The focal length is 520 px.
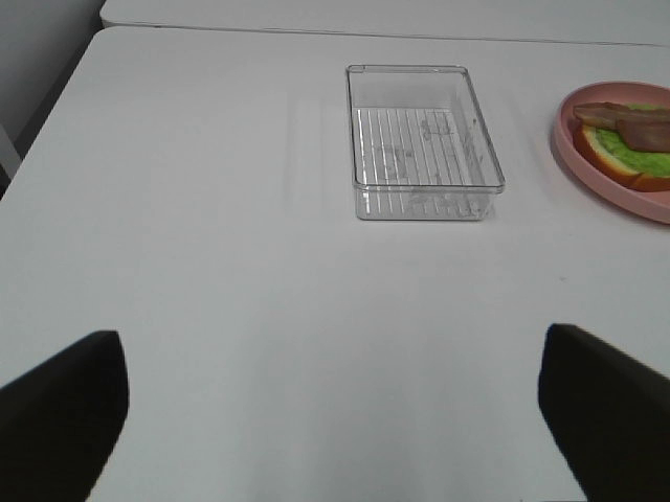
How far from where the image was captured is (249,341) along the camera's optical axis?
1.278 ft

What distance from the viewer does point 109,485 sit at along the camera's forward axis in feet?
1.055

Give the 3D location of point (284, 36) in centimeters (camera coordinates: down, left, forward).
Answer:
(-25.4, 6.4, 68.4)

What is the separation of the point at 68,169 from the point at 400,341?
35.6 centimetres

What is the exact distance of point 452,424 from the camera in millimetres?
354

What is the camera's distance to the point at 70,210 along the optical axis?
18.49 inches

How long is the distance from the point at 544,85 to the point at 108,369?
2.096 feet

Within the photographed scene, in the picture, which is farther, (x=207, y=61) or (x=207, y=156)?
(x=207, y=61)

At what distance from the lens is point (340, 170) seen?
1.703ft

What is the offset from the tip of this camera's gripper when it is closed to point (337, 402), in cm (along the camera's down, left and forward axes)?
(9.0, -0.3, 24.1)

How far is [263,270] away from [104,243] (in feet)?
0.461

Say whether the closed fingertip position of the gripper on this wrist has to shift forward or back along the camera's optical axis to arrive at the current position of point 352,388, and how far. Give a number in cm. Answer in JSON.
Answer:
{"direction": "forward", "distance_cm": 24.7}

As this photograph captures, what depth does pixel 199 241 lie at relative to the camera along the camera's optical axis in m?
0.452

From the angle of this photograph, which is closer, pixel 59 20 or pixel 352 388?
pixel 352 388

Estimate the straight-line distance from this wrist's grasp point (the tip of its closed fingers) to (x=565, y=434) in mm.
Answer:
52

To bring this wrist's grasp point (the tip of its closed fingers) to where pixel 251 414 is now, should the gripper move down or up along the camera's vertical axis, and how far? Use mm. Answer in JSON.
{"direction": "down", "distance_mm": 95}

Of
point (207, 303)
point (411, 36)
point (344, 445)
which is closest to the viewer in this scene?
point (344, 445)

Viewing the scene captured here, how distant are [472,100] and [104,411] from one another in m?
0.493

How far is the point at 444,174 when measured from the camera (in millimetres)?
525

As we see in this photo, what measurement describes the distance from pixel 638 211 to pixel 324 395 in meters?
0.339

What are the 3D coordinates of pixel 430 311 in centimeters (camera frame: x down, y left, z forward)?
(6.6, -7.8, 41.4)

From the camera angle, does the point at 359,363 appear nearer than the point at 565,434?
No

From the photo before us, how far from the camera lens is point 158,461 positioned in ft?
1.089

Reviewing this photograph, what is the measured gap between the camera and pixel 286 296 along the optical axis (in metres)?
0.418

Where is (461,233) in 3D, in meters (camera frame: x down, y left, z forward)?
(0.005, -0.117, 0.470)

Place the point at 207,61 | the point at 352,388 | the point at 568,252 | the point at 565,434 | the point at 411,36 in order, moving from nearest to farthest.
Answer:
the point at 565,434
the point at 352,388
the point at 568,252
the point at 207,61
the point at 411,36

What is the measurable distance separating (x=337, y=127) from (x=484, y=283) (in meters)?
0.238
